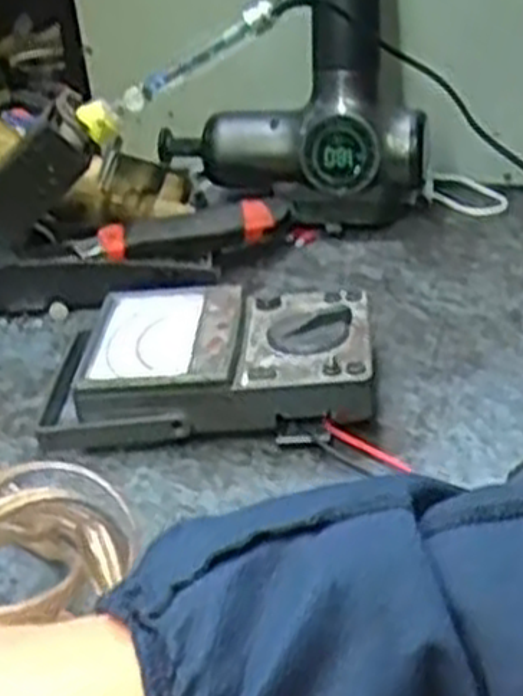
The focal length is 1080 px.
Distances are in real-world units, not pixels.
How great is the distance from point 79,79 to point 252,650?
2.615ft

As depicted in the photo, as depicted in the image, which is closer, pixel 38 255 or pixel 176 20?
pixel 38 255

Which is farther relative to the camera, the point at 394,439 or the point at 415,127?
the point at 415,127

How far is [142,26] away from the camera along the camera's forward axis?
37.08 inches

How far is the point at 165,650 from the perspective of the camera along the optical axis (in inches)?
11.23

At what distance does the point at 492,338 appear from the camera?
2.255 ft

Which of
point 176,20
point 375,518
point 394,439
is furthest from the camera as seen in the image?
point 176,20

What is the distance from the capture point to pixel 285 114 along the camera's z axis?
33.99 inches

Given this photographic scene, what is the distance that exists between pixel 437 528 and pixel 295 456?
0.277 meters

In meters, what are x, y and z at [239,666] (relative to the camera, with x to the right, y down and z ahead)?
(-0.006, 0.084, 0.281)

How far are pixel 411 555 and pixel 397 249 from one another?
21.28 inches

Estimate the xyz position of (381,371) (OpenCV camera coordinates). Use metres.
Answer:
(0.074, 0.015, 0.667)

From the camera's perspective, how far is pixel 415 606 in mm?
292

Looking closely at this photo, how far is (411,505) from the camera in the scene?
0.322 metres

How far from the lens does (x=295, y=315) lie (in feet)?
2.138

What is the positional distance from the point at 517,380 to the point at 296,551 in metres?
0.371

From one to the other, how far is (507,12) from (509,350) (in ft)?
1.021

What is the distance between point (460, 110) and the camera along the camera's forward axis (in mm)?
828

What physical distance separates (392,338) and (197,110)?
33.2 cm

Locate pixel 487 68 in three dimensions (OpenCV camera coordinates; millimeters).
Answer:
(181, -222, 878)

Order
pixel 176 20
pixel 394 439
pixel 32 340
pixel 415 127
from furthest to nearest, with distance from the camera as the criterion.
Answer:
pixel 176 20, pixel 415 127, pixel 32 340, pixel 394 439

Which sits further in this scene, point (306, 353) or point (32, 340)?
point (32, 340)

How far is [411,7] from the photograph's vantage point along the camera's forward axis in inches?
35.07
